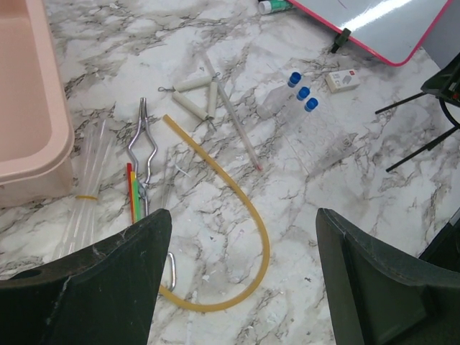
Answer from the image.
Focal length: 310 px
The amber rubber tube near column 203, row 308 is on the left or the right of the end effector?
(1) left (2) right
1
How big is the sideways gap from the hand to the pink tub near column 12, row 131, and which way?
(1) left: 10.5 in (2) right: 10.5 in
1
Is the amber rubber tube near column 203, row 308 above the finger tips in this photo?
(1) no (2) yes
1
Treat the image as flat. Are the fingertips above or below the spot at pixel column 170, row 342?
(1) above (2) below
1
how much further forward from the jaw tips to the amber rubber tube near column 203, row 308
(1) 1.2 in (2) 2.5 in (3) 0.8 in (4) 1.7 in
1
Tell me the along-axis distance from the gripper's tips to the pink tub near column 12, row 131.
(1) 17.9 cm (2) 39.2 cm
1
